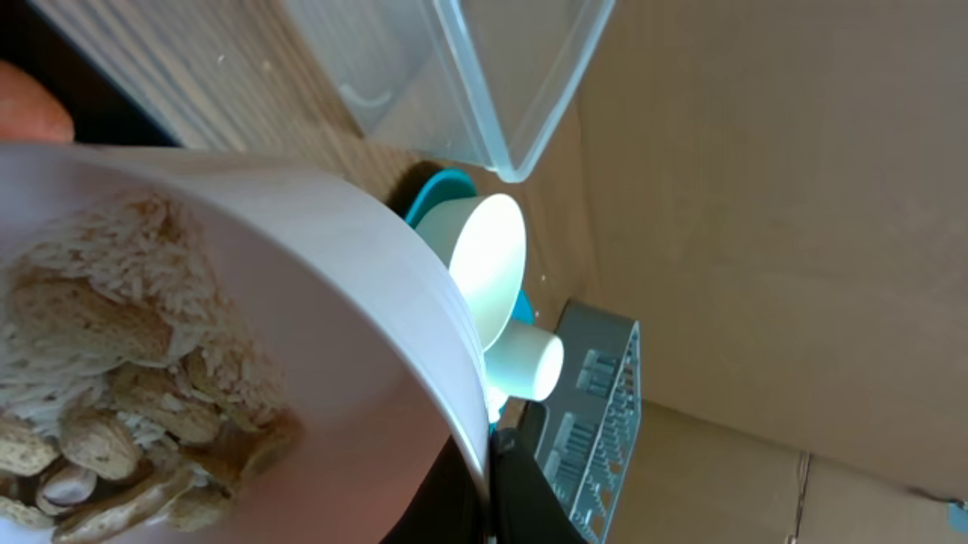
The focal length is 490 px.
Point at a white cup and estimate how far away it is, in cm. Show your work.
Location: (525, 354)
Edges: (512, 395), (535, 326)
Size in pixels = sqrt((535 - 512)^2 + (395 - 326)^2) = 73 px
True size: about 6.0 cm
Distance = focal length * true size / size in pixels = 490 * 6.0 / 73 = 40.3 cm
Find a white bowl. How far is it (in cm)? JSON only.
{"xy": [472, 227], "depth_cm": 33.7}
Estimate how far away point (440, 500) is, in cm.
6.4
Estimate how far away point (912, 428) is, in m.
0.86
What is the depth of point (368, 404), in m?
0.13
